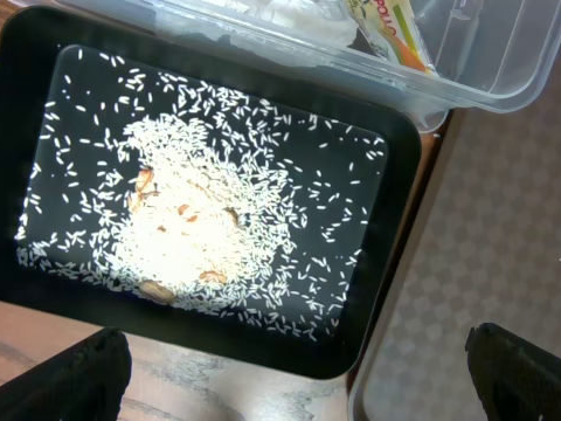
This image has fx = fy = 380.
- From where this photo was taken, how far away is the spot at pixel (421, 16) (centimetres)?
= 27.0
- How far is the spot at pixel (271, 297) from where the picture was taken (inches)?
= 11.5
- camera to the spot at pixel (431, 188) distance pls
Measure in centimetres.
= 28.3
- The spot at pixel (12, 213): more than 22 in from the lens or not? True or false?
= false
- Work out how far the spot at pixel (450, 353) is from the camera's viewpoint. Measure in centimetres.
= 29.8
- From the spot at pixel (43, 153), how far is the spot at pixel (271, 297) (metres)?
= 0.198
